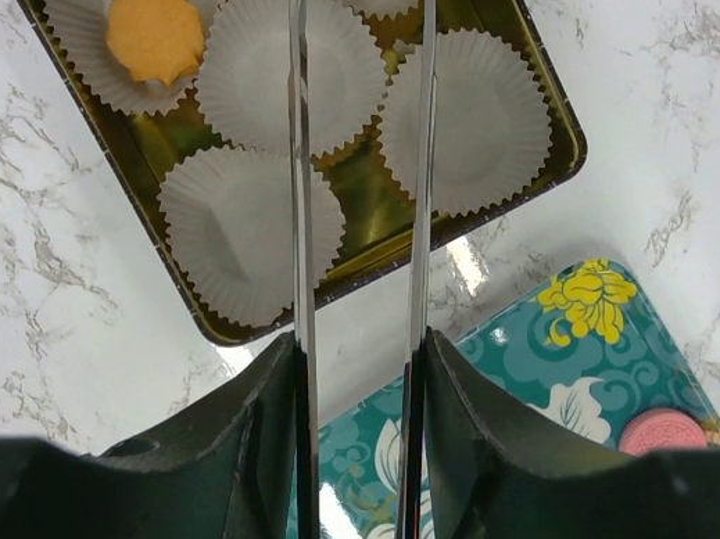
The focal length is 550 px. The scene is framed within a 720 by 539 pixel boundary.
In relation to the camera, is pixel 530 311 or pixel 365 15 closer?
pixel 365 15

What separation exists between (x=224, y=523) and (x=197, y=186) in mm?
196

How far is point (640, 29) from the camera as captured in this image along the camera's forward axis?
25.9 cm

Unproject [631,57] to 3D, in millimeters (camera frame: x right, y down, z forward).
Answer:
(131, -103, 260)

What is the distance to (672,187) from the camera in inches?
10.53

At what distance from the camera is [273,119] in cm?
23.2

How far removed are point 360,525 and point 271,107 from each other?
209 mm

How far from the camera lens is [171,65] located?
0.766ft

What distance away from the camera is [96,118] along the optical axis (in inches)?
8.49

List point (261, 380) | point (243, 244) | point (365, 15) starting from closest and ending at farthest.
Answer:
1. point (261, 380)
2. point (365, 15)
3. point (243, 244)

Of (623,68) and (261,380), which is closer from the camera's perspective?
(261,380)

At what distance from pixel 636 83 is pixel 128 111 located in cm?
23.5

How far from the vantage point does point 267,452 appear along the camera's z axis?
0.089m

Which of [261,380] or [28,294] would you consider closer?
[261,380]

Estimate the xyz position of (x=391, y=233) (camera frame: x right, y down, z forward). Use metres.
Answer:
(0.014, -0.015, 0.235)

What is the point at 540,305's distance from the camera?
26.8 centimetres

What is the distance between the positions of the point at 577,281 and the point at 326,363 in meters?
0.131

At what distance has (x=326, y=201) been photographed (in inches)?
9.16

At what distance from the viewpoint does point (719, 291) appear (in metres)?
0.274

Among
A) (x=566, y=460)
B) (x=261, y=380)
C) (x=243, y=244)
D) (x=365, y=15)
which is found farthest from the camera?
(x=243, y=244)

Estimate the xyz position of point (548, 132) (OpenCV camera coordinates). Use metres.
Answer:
(0.080, -0.058, 0.229)

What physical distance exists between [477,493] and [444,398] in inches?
1.17

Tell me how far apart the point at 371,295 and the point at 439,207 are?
6.1cm
